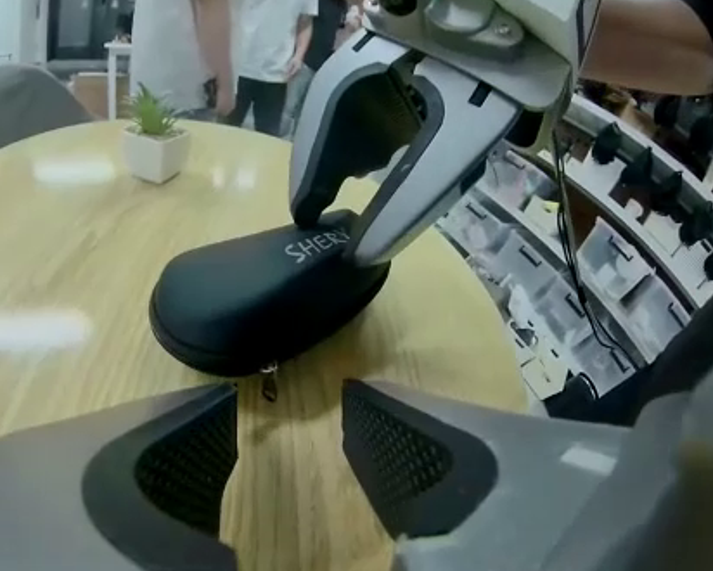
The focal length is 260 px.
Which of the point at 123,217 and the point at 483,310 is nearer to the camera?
the point at 123,217

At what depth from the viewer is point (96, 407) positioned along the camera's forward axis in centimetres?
7.4

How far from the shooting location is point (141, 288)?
0.392 ft

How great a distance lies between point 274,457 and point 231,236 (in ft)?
0.506

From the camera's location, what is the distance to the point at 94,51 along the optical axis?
1.828m

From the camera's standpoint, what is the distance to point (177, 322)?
0.084 m

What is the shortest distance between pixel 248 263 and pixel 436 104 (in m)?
0.105

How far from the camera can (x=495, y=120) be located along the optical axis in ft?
0.287

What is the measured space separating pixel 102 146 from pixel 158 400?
1.023ft

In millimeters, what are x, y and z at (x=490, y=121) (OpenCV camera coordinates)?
(55, -60, 88)

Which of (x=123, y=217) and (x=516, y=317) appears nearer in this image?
(x=123, y=217)

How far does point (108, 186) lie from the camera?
0.497ft

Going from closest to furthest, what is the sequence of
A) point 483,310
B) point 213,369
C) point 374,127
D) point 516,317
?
point 213,369 → point 374,127 → point 483,310 → point 516,317

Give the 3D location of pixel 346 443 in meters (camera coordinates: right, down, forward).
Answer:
(-0.002, 0.072, 0.113)

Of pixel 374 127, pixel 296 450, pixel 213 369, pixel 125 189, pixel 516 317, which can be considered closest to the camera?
pixel 213 369

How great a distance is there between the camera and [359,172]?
5.99 inches

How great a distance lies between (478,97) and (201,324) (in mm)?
140

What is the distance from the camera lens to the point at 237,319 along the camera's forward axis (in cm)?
8.9

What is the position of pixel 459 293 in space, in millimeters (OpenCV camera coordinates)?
(108, 9, 278)

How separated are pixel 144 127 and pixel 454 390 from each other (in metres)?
0.320

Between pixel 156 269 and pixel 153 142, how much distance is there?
120 millimetres

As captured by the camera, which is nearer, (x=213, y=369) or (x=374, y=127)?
(x=213, y=369)

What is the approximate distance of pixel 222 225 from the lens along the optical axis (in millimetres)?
187
